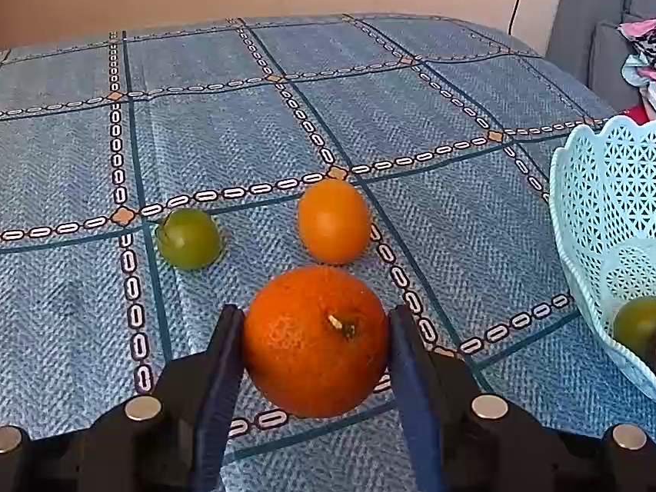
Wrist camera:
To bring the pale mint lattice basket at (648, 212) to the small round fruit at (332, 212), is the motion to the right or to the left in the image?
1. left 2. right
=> 1
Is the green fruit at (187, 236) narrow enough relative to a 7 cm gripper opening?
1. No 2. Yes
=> 2
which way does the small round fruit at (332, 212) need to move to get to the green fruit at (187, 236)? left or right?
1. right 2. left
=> 2
